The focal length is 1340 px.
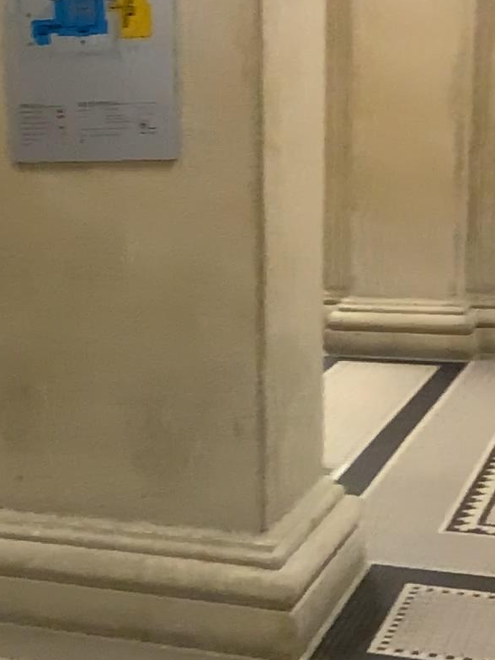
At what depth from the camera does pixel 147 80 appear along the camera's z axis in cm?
309

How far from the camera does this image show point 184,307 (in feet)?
10.4

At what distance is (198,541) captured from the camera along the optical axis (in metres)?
3.29

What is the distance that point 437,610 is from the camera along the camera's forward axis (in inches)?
138

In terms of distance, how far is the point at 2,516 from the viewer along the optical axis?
341cm

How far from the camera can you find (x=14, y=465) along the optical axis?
11.1 ft

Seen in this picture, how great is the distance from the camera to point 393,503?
432cm

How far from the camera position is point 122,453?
3.30 meters

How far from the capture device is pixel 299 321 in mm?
3518
